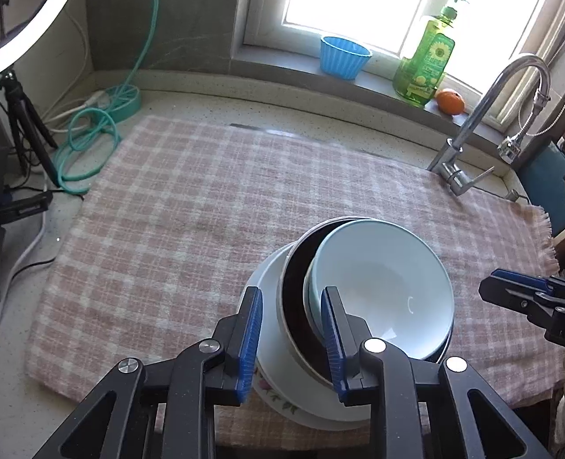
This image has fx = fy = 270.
**Can you see a pale blue bowl?**
yep

**Tell me which of pixel x=280, y=385 and pixel x=161, y=387 sits nearer to the lens.**
pixel x=161, y=387

**I'm trying to tell which is farther from the camera, pixel x=461, y=247 or pixel x=84, y=380.**
pixel x=461, y=247

